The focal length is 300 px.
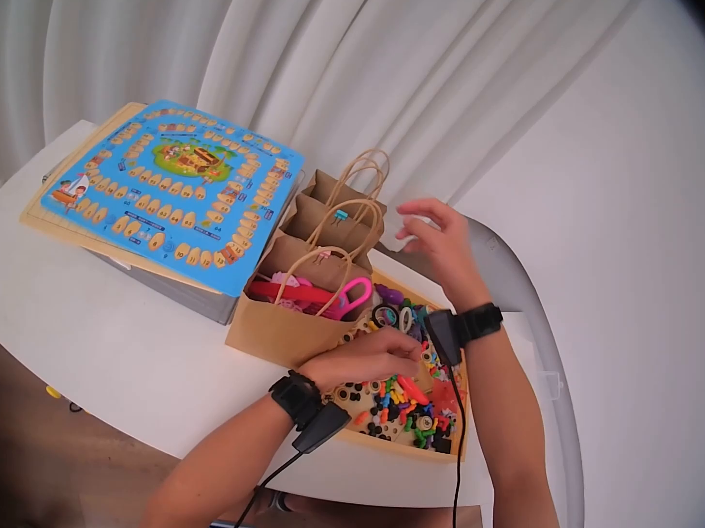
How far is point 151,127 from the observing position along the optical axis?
12.93 inches

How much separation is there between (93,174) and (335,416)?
0.412 metres

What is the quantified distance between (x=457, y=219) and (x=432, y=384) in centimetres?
29.2

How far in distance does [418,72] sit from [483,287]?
2.050ft

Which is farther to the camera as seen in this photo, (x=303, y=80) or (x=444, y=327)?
(x=303, y=80)

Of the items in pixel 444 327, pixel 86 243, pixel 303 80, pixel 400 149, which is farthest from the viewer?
pixel 400 149

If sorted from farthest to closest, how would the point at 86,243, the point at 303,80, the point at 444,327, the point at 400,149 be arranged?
1. the point at 400,149
2. the point at 303,80
3. the point at 444,327
4. the point at 86,243

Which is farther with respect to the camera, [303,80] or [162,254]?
[303,80]

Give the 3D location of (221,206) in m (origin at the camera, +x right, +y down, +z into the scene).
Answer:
(-0.151, -0.069, 0.320)

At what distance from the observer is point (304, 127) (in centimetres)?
73.4

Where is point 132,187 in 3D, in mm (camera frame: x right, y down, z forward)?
(-251, -95, 267)

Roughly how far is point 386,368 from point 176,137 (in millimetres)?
416

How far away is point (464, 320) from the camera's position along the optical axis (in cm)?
33.2

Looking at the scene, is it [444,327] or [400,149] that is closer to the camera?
[444,327]

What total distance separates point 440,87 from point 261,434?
87.8 centimetres

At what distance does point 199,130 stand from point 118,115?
0.478 ft

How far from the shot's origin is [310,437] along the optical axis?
28.6 centimetres

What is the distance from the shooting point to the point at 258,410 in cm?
27.6

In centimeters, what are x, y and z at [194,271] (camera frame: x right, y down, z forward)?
(-15.3, 0.5, 26.1)

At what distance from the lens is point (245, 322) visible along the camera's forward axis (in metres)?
0.281

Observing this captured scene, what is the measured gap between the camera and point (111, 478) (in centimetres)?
47.8

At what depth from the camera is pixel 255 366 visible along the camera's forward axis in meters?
0.372

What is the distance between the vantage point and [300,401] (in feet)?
0.951
